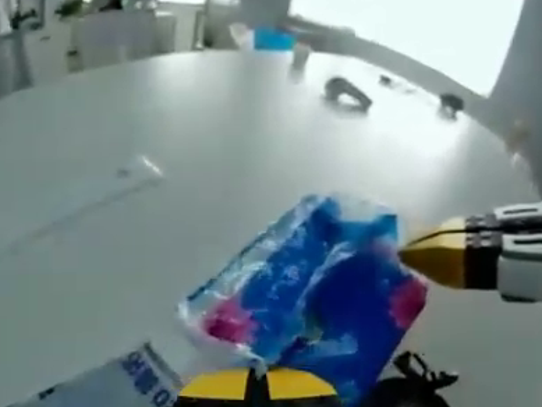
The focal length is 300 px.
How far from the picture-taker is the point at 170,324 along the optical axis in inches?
7.69

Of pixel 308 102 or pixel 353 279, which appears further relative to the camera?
pixel 308 102

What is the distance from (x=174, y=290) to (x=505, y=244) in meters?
0.229

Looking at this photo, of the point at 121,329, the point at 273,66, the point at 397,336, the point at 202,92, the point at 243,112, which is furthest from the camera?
the point at 273,66

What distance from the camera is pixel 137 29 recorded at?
1.120 meters

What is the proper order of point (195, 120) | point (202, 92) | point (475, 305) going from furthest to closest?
point (202, 92) > point (195, 120) > point (475, 305)

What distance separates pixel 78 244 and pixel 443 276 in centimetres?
28.7

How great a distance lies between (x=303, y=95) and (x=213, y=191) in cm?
45.0

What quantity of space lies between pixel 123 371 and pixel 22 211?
22.9 cm

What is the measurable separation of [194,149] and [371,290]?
306 mm

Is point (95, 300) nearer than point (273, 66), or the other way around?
point (95, 300)

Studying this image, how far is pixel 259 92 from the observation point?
62.6 cm

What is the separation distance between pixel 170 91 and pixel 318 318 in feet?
1.814

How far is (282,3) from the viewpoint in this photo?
7.184ft

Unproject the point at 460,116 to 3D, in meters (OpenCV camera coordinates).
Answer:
(0.898, -0.439, 1.157)

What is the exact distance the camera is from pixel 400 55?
1.764 m

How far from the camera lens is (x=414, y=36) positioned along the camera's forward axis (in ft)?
5.442

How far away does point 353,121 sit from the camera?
60.4 centimetres

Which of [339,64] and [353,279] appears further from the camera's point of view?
[339,64]

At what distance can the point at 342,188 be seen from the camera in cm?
38.2

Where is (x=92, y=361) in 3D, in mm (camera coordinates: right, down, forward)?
(-123, 106, 155)

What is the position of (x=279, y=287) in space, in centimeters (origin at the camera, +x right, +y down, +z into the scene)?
(0.5, 4.4, 15.0)

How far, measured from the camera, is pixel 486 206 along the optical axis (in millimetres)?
475
